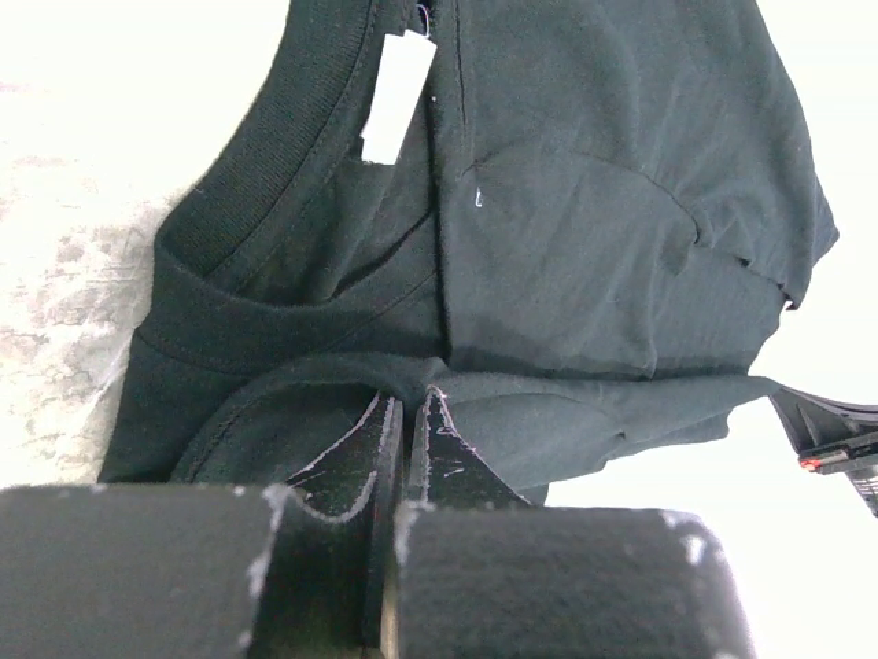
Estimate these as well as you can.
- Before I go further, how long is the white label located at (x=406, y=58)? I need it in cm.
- That's around 3.5 centimetres.
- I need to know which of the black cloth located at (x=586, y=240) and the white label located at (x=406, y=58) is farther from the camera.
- The black cloth, it's more distant.
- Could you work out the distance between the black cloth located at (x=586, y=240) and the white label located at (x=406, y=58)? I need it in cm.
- Around 14.5 centimetres.
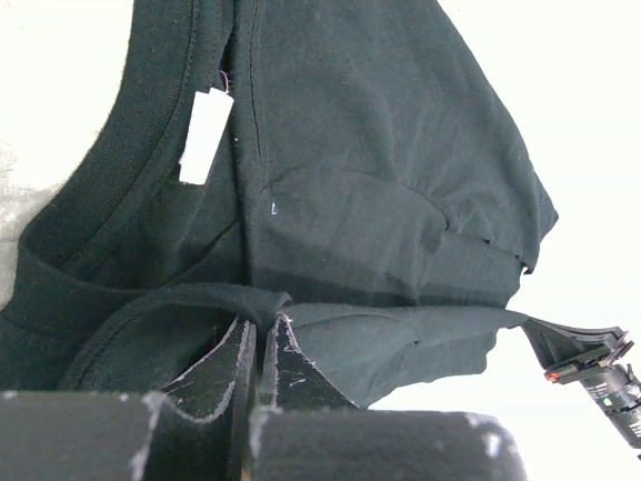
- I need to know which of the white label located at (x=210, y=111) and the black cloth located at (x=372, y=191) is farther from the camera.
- The black cloth, it's more distant.
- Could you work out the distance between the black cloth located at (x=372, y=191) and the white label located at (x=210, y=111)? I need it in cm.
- Around 13.6 centimetres.
